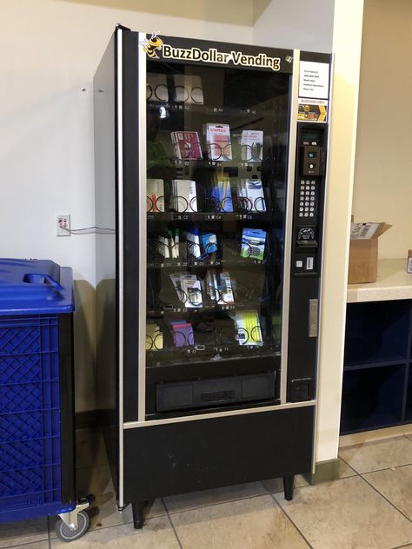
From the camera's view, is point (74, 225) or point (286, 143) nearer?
point (286, 143)

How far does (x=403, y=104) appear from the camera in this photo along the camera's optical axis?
10.9 ft

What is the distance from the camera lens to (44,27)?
2400 millimetres

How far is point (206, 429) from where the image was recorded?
2098 mm

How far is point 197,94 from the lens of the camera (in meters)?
2.08

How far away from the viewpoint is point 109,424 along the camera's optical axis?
223cm

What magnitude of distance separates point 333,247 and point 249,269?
387 millimetres

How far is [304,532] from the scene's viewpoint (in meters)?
2.09

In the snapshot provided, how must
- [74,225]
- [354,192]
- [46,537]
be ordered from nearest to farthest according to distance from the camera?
[46,537] < [74,225] < [354,192]

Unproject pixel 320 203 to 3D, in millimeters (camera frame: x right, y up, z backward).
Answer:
(484, 300, -2117)

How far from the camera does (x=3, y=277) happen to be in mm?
1929

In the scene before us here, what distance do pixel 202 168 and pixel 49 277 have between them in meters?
0.79

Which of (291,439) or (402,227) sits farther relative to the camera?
(402,227)

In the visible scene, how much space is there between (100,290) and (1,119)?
0.95 metres

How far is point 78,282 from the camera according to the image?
2.67 meters

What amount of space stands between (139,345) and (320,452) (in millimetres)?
1094

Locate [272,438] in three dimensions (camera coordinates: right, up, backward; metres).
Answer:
(0.29, -0.72, -2.20)

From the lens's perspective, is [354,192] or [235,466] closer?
[235,466]

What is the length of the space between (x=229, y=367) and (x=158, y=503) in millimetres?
731

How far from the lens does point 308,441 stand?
227cm

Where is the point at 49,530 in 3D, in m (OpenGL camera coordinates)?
(-0.64, -1.06, -2.07)

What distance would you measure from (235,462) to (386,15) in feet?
9.29

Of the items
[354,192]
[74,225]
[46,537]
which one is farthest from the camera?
[354,192]
